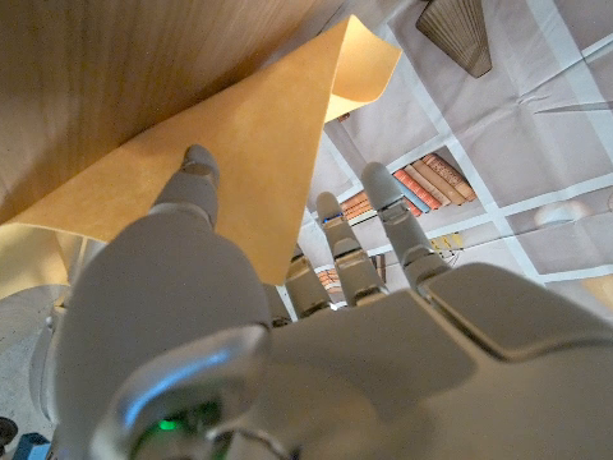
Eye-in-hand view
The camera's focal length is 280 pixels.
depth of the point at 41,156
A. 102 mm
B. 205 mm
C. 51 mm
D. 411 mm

A

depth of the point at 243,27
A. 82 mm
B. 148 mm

B

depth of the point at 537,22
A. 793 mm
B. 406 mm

B

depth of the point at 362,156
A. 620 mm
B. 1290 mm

A

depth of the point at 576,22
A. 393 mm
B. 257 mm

A

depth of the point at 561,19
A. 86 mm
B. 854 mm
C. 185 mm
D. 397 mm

D

